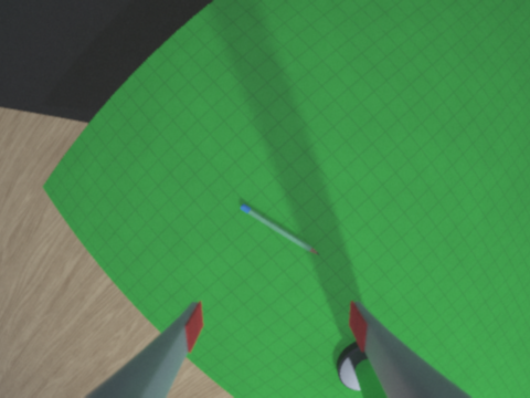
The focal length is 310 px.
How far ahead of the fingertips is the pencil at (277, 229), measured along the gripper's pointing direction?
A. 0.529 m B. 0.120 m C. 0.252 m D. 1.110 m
C. 0.252 m
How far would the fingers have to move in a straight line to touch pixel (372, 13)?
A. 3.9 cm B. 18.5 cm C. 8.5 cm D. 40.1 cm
D. 40.1 cm
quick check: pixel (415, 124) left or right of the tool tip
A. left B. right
B. right
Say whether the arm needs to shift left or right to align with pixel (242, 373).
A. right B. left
B. left
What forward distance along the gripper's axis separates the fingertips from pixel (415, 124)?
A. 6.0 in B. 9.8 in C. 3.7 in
B. 9.8 in
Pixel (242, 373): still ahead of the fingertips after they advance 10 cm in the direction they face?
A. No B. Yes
B. Yes
